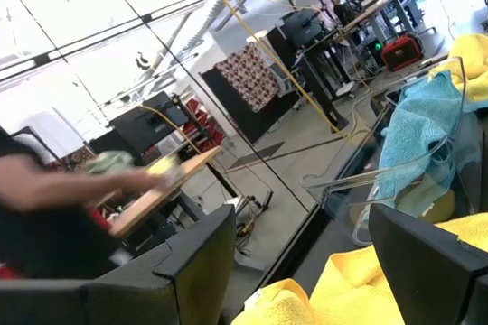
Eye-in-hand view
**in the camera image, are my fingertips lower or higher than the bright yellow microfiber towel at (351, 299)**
higher

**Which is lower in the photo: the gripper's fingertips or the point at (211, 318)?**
the point at (211, 318)

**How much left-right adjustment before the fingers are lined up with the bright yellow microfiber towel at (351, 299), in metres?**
right by 0.049 m

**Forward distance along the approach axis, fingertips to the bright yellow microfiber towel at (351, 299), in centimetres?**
~10.3 cm

